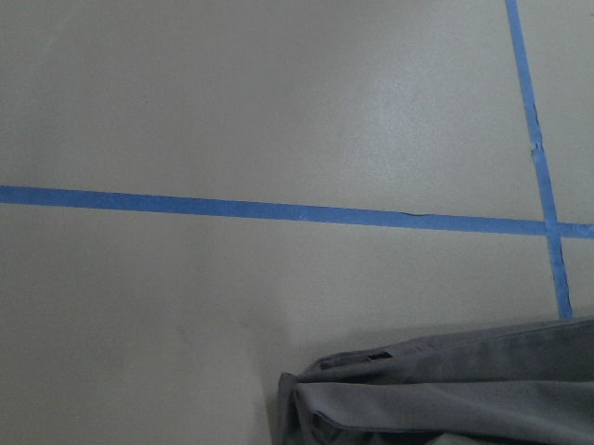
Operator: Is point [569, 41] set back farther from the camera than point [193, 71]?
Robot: yes
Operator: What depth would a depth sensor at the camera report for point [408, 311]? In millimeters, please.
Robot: Roughly 254mm from the viewpoint.
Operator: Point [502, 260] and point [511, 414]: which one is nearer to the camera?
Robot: The closer one is point [511, 414].
